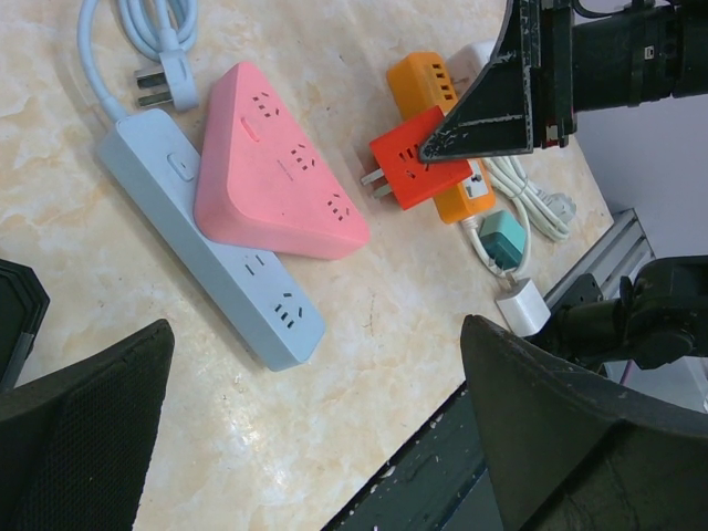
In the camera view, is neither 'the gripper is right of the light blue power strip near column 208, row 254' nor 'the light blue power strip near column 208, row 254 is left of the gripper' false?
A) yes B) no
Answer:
A
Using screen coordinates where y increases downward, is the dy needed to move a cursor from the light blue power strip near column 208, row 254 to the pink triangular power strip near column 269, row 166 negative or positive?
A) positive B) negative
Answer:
B
